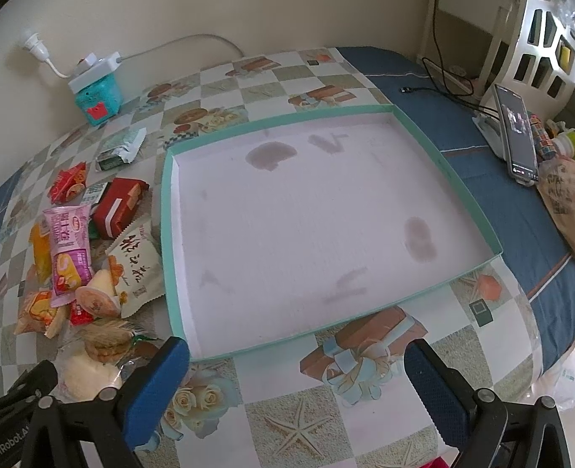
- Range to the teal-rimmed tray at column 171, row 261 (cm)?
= 20.0
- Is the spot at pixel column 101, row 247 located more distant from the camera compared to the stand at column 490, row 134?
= no
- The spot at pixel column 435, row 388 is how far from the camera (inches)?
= 2.6
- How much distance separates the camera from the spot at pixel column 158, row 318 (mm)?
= 199
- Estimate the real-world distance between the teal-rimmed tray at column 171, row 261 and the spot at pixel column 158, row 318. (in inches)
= 2.1
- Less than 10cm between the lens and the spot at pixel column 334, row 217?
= no
